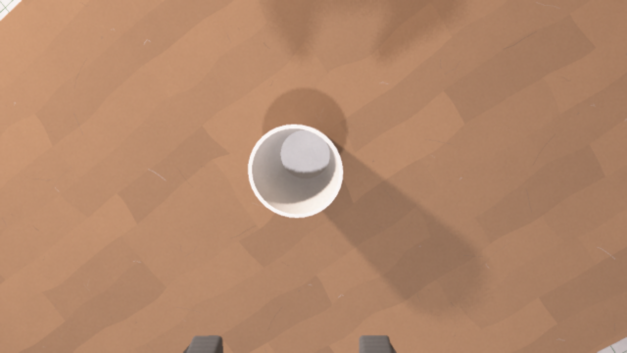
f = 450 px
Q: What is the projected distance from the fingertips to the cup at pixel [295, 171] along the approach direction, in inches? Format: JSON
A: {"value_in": 12.2}
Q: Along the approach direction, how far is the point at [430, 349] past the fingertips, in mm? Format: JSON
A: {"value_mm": 293}
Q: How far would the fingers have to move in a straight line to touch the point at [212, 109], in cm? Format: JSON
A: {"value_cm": 33.9}
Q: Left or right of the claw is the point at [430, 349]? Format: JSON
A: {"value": "right"}
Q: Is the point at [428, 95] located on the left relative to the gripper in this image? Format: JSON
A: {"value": false}
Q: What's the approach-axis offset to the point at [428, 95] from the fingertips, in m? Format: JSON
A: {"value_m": 0.306}
